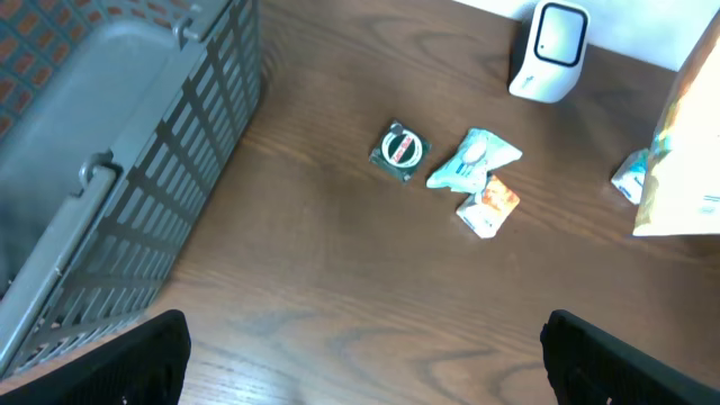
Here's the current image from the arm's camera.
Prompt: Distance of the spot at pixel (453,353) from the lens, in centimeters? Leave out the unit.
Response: 46.1

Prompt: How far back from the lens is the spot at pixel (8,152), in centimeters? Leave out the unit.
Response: 42.0

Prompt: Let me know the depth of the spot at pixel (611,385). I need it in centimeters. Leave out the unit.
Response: 6.6

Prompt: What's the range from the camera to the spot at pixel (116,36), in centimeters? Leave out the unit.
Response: 48.0

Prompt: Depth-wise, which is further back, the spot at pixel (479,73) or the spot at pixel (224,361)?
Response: spot at pixel (479,73)

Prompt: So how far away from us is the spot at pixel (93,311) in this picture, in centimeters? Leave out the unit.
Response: 26.5

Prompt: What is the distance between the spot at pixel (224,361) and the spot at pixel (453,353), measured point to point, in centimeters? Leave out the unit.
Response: 27.9

